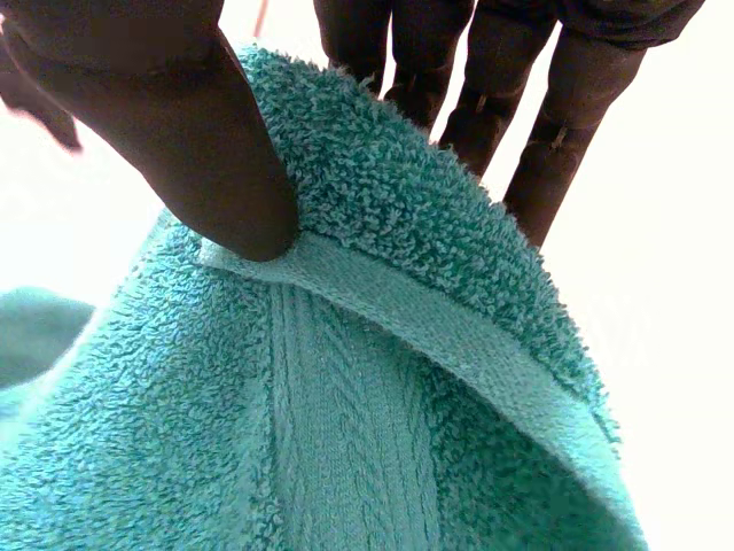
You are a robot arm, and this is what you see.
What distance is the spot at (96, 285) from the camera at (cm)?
approx. 47.4 cm
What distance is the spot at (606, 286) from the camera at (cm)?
approx. 50.6 cm
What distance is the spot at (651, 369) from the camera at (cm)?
approx. 48.4 cm
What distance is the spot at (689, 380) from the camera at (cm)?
approx. 46.6 cm
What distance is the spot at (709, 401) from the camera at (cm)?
approx. 45.8 cm
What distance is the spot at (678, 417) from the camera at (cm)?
approx. 47.3 cm
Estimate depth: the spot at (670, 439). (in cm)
approx. 47.8 cm
